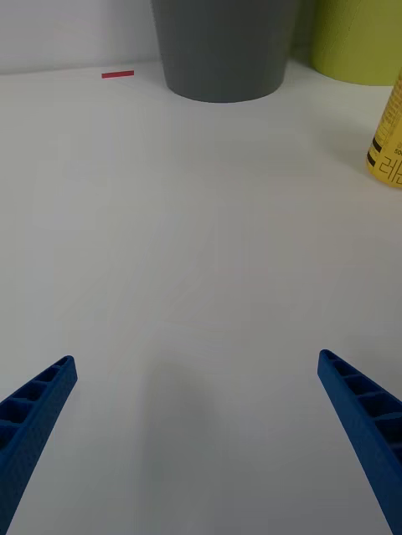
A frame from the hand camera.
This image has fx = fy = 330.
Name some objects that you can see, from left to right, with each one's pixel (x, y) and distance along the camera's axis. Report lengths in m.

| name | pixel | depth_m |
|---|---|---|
| dark gray bucket | [211, 50] | 0.348 |
| lime green bucket | [355, 41] | 0.387 |

